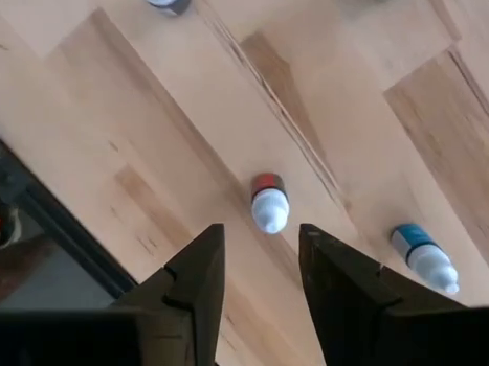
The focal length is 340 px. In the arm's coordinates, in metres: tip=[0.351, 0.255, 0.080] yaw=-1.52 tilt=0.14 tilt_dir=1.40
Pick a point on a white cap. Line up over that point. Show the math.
White cap: at (270, 202)
Spot straight below the gripper: (270, 164)
Offset right in the image ~ 0.001 m
Offset up in the image ~ -0.008 m
Image right, in the arm's axes = (cos(yaw), sin(yaw)) = (cos(-1.52), sin(-1.52)) = (0.051, -0.999)
Image up, in the arm's axes = (-sin(yaw), cos(yaw)) = (0.999, 0.051)
Move = offset right * image right + offset up * image up = 0.001 * (0.051, -0.999) + (-0.008) * (0.999, 0.051) = (-0.008, -0.001) m
Goal = tip + move = (0.351, 0.255) + (-0.008, -0.001) = (0.343, 0.254) m
Length of the move = sqrt((-0.008)**2 + (-0.001)**2) = 0.008 m
Already lined up (within 0.02 m)? 0.008 < 0.02, so yes
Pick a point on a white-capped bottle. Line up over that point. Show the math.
White-capped bottle: at (426, 257)
Spot straight below the gripper: (270, 164)
Offset right in the image ~ 0.079 m
Offset up in the image ~ -0.039 m
Image right, in the arm's axes = (cos(yaw), sin(yaw)) = (cos(-1.52), sin(-1.52)) = (0.051, -0.999)
Image up, in the arm's axes = (-sin(yaw), cos(yaw)) = (0.999, 0.051)
Move = offset right * image right + offset up * image up = 0.079 * (0.051, -0.999) + (-0.039) * (0.999, 0.051) = (-0.035, -0.081) m
Goal = tip + move = (0.351, 0.255) + (-0.035, -0.081) = (0.316, 0.174) m
Length of the move = sqrt((-0.035)**2 + (-0.081)**2) = 0.088 m
Already lined up (within 0.02 m)? 0.088 >= 0.02, so no
